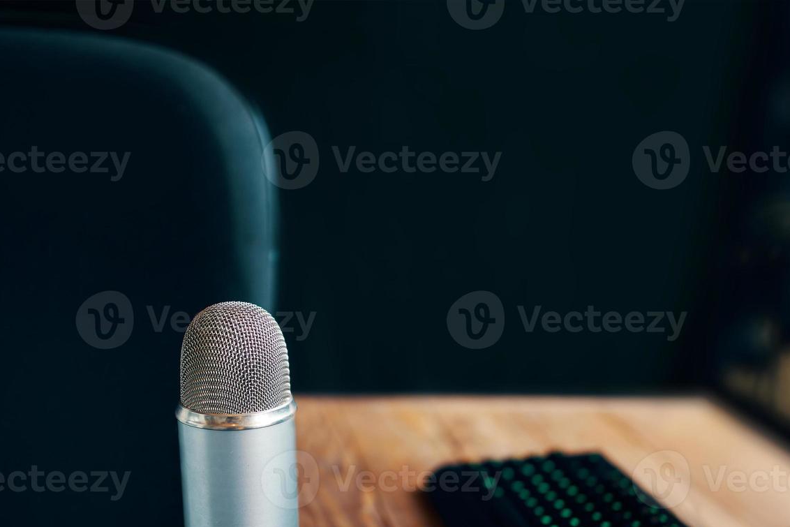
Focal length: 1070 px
Q: Okay, and how long is the microphone metal ring (inches)? Return JSON.
A: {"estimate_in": 2.6}
Q: How wide is the microphone head from the gripper's point of view (inches)? Return JSON.
A: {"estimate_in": 2.6}
Q: How far does the camera sit from the microphone metal ring (inches)? Return JSON.
A: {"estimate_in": 24.0}
